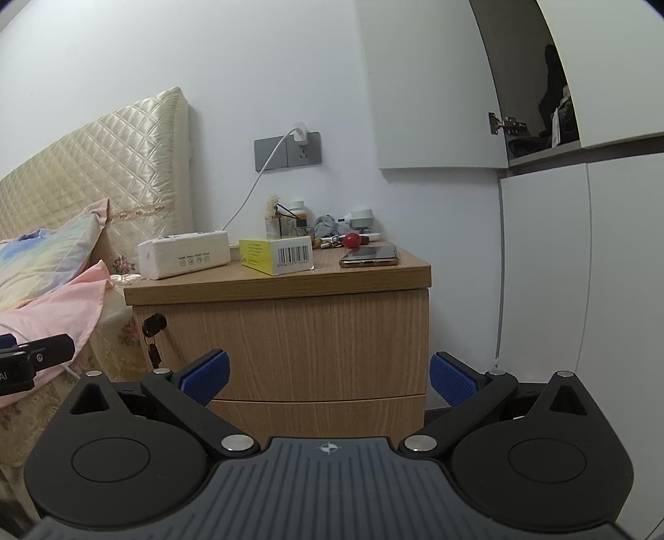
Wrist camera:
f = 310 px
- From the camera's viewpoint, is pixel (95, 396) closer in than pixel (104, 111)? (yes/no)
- yes
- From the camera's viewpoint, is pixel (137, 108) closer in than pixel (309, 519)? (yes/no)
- no
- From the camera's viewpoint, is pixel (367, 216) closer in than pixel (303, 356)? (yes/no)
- no
